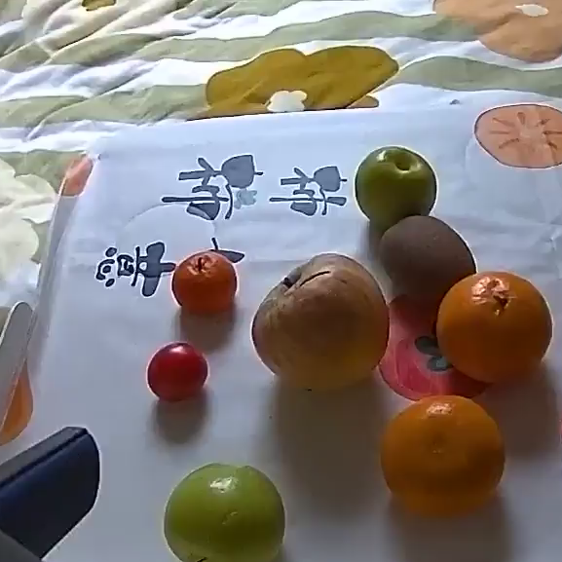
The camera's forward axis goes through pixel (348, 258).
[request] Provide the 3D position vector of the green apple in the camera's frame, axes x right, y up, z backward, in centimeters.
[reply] (-4.6, -11.0, -30.4)
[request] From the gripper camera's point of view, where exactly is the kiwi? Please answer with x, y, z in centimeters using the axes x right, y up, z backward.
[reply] (5.6, 0.7, -41.8)
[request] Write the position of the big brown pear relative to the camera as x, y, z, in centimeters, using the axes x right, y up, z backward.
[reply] (-0.4, -2.6, -35.1)
